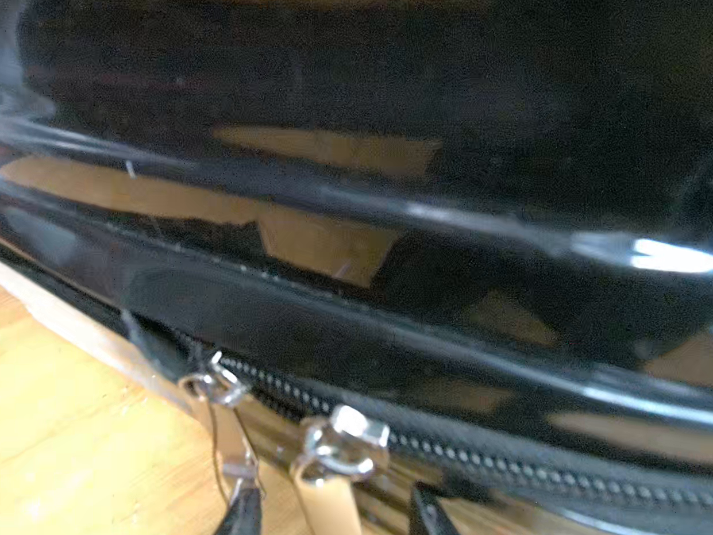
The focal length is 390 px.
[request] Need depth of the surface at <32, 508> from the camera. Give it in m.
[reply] about 0.169 m
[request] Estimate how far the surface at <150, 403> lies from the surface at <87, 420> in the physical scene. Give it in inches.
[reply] about 1.5 in
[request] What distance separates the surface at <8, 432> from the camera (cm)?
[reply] about 19.9 cm
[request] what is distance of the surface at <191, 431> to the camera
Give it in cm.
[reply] about 19.3 cm
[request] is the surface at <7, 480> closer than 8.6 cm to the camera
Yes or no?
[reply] no
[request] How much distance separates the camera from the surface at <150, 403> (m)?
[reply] about 0.207 m
